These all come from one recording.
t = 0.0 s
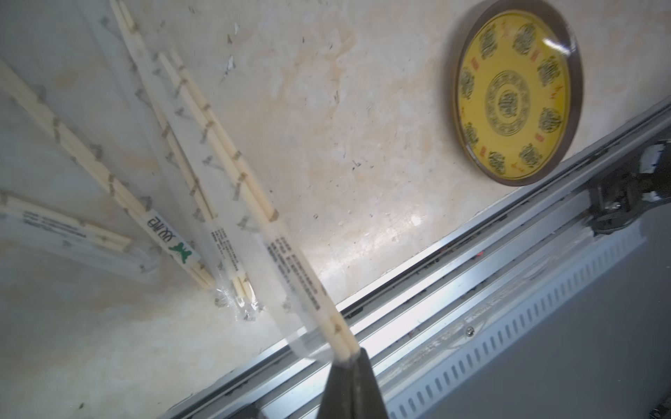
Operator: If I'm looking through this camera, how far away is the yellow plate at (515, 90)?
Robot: I'd say 22.1 centimetres.
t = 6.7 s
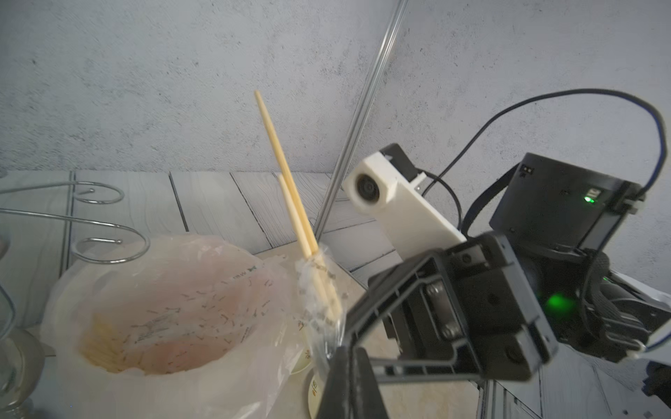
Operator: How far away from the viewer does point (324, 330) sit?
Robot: Point (324, 330) sits about 9.6 centimetres away.
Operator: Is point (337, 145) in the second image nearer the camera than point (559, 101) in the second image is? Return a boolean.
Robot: False
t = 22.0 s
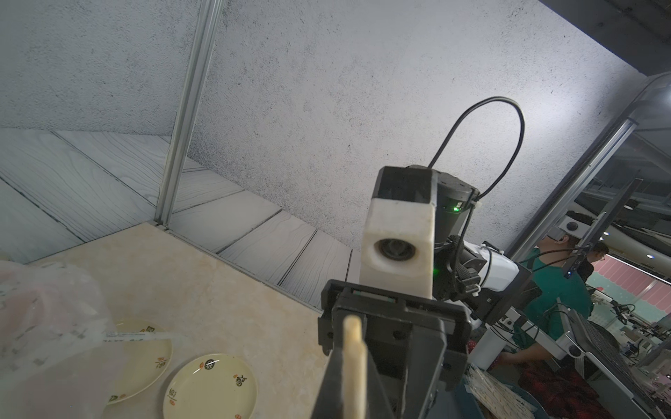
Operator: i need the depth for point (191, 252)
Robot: Point (191, 252) sits about 68.4 centimetres away.
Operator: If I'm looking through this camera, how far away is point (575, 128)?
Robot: Somewhere near 58.3 centimetres.
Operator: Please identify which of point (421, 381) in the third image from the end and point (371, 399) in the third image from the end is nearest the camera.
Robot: Point (371, 399) in the third image from the end, by the look of it.
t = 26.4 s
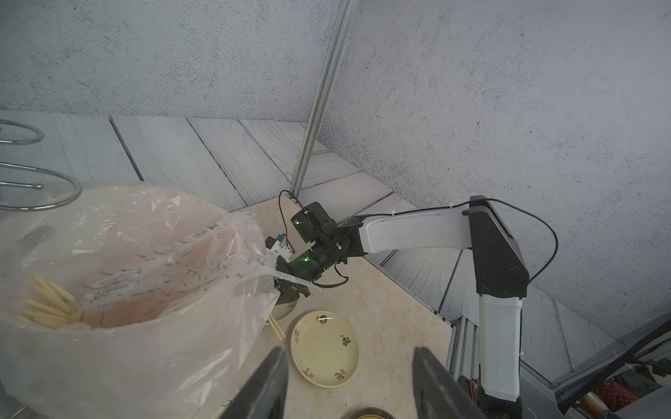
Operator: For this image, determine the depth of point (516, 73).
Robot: 50.8 centimetres from the camera.
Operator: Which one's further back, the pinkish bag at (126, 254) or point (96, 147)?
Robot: point (96, 147)
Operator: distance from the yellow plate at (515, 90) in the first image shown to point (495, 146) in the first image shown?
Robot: Best guess: 5.2 centimetres.
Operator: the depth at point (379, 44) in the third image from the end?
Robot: 64.7 centimetres.
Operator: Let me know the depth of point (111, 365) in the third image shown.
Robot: Approximately 23.6 centimetres.
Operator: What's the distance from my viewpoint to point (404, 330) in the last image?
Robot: The depth is 61.9 centimetres.
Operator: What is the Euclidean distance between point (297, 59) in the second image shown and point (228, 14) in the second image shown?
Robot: 15.2 centimetres or so.
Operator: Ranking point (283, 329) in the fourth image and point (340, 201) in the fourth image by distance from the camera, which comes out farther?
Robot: Point (340, 201) in the fourth image is more distant.
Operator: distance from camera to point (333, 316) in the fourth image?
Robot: Close to 54.5 centimetres.
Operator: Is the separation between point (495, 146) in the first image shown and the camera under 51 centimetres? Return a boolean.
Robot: True
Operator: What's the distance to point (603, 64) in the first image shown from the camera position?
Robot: 25.7 centimetres, roughly.
